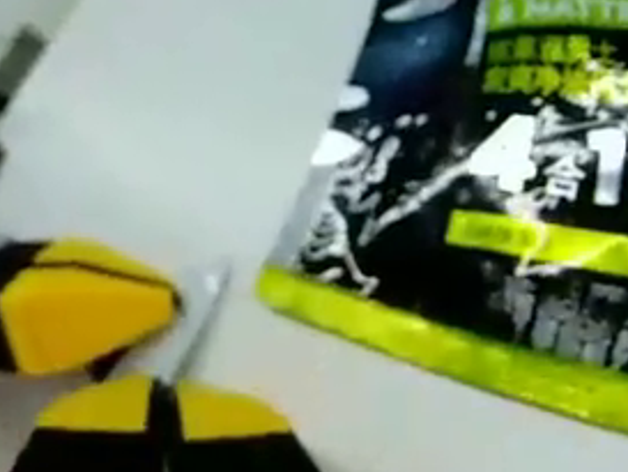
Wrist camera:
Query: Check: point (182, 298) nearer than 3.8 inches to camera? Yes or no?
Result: no
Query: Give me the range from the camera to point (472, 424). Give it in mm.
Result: 85 millimetres
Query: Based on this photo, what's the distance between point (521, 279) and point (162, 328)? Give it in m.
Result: 0.10 metres
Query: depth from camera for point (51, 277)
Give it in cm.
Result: 13 centimetres
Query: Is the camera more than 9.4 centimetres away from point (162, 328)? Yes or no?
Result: yes
